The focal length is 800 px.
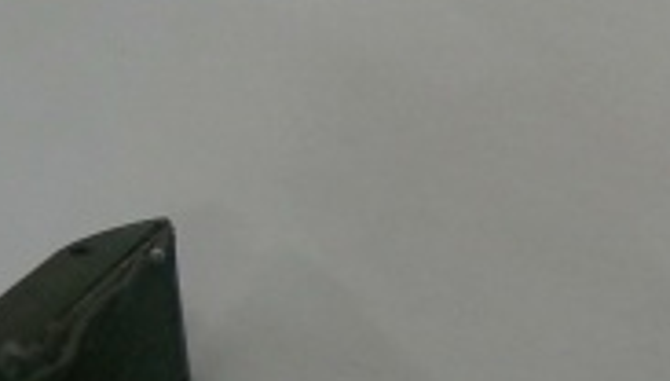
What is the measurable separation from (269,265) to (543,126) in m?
0.048

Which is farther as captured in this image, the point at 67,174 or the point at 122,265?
the point at 67,174

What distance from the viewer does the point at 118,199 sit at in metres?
0.130

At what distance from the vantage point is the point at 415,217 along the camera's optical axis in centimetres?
12.2

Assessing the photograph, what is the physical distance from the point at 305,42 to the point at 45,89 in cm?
4.3

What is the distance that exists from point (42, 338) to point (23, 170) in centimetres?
7.0

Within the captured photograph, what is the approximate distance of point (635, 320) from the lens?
0.361 feet

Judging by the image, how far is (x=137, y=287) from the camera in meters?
0.087

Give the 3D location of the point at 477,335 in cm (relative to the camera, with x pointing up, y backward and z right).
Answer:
(-2.1, -11.3, 2.1)

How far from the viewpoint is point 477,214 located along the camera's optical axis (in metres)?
0.120

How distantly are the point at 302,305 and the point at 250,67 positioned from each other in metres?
0.042

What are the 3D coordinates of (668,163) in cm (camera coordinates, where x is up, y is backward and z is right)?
(0.4, -11.9, 5.2)

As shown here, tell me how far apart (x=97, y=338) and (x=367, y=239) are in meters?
0.051

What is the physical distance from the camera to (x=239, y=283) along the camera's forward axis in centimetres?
12.1

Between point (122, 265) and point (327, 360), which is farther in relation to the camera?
point (327, 360)

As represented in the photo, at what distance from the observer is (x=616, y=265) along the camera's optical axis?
114 mm

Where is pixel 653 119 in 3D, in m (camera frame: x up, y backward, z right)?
(0.012, -0.122, 0.051)

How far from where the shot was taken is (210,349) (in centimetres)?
11.7

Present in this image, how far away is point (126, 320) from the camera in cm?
8.4
